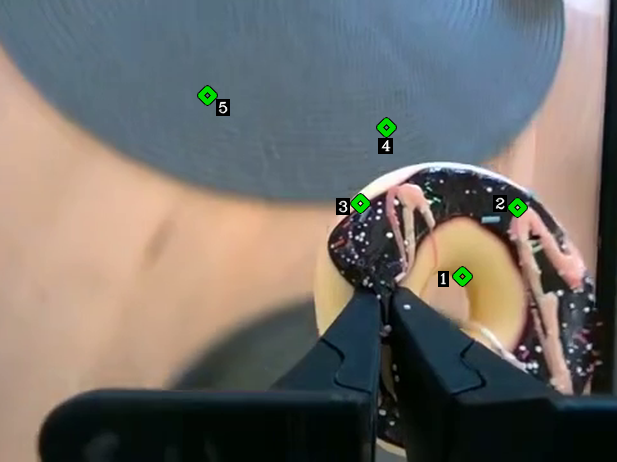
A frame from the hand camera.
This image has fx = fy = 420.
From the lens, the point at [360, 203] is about 12 centimeters away.
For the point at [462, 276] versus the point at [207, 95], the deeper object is the point at [207, 95].
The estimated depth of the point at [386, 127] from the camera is 25 centimeters.
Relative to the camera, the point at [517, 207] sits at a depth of 12 centimeters.
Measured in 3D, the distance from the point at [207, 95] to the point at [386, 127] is 11 centimeters.
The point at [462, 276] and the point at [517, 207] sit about 3 centimeters from each other.
